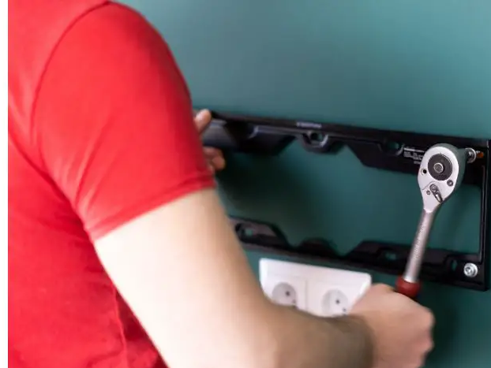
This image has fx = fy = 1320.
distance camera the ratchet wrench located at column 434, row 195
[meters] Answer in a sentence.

Seen from the camera, the ratchet wrench located at column 434, row 195 lies at a depth of 1.467 meters.

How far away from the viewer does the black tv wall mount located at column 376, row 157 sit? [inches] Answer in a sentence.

From the lens, the black tv wall mount located at column 376, row 157 is about 61.5 inches away.

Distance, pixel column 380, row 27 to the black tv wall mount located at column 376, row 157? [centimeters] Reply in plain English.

Straight-line distance, pixel column 380, row 27 to the black tv wall mount located at column 376, row 157: 15.4 centimeters.

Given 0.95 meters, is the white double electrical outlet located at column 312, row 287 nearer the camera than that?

no

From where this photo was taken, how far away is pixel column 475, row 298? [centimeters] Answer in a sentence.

The distance between the lens and pixel column 475, row 298 is 153.9 centimeters.

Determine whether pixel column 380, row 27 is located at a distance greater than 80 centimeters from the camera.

yes

